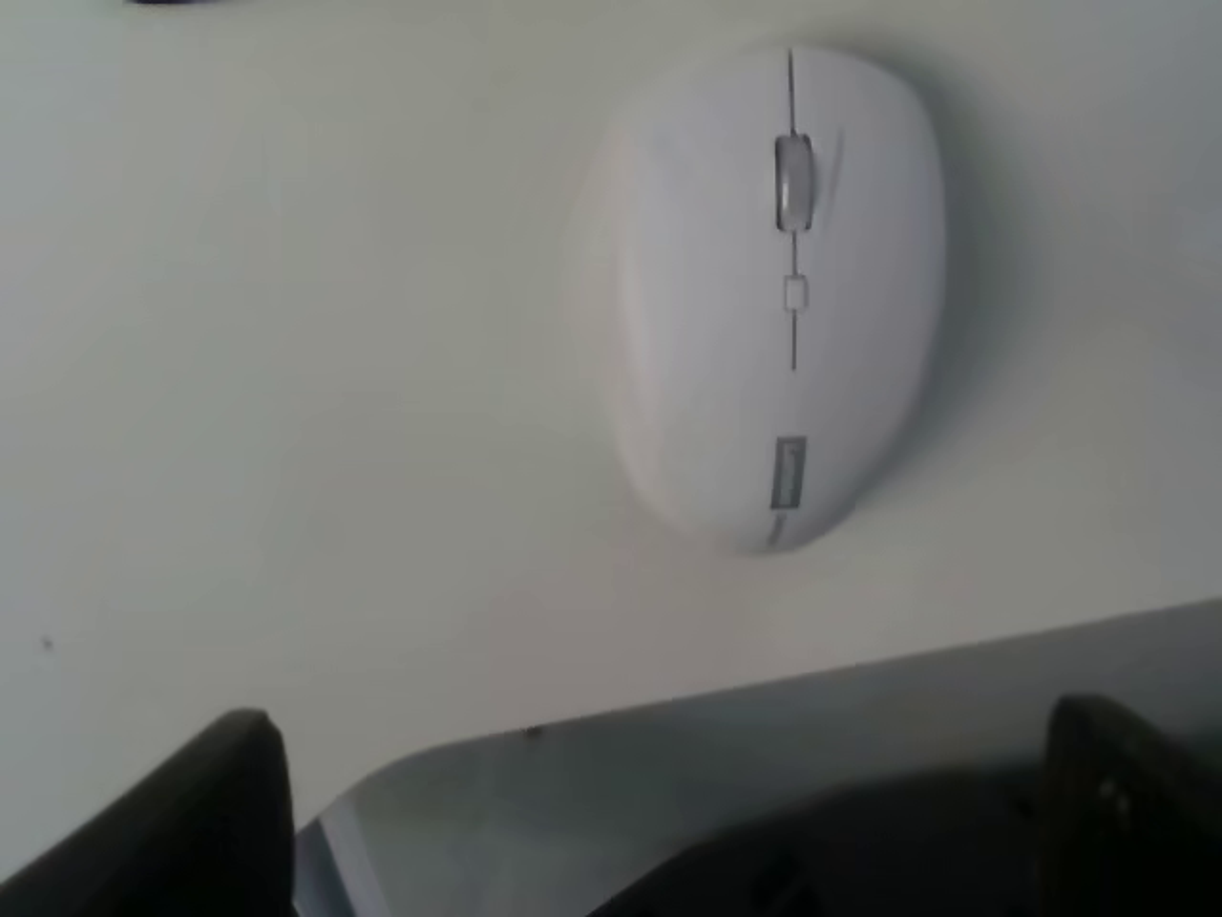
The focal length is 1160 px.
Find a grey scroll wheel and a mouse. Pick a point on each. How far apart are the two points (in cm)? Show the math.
Grey scroll wheel: pixel (795, 157), depth ≈ 20.6 cm
Mouse: pixel (778, 234), depth ≈ 20.7 cm
Offset in the image plane ≈ 1.3 cm
Depth offset = 20.7 - 20.6 = 0.1 cm
Distance = √(offset in the image plane² + depth offset²) = √(1.3² + 0.1²) = 1.3 cm
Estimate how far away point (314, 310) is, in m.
0.232
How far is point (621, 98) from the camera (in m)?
0.222
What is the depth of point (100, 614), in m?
0.256
